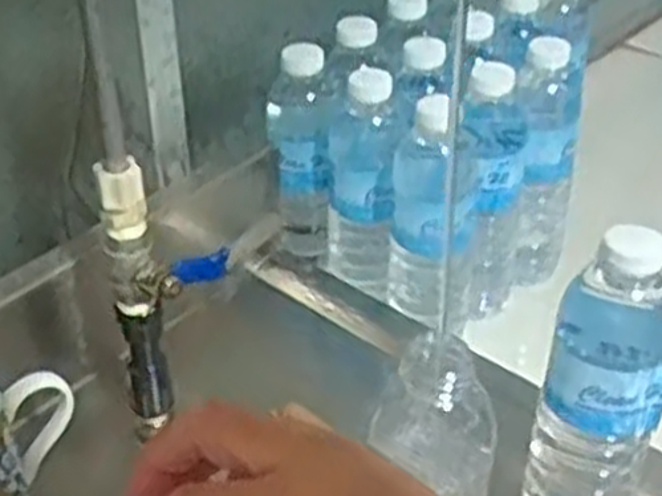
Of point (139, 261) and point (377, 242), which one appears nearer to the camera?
point (139, 261)

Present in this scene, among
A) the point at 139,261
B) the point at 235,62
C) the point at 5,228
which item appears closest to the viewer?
the point at 139,261

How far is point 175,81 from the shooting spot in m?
0.746

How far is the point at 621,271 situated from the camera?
0.519 meters

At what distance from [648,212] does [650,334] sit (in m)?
0.739

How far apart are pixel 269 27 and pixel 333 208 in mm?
154

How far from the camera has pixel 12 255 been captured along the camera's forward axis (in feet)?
2.389

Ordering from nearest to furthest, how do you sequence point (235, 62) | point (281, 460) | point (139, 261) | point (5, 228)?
point (281, 460) < point (139, 261) < point (5, 228) < point (235, 62)

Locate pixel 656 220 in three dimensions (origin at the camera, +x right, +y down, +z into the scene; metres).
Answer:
(0.394, -0.033, 1.293)

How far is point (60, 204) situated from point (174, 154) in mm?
95

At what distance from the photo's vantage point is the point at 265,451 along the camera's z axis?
34.1 centimetres

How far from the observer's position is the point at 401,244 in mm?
765

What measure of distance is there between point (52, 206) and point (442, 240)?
289 mm

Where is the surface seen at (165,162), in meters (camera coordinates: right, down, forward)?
(-0.122, -0.063, 0.769)

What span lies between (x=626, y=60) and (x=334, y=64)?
0.502 meters

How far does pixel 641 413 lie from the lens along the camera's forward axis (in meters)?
0.547

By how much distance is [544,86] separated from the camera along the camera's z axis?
0.797 m

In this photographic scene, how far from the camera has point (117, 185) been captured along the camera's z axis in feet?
1.924

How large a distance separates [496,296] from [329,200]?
0.525 feet

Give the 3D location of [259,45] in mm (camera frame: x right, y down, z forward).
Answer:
(-56, -158, 825)

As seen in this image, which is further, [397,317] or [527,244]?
[527,244]

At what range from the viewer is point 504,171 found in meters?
0.763
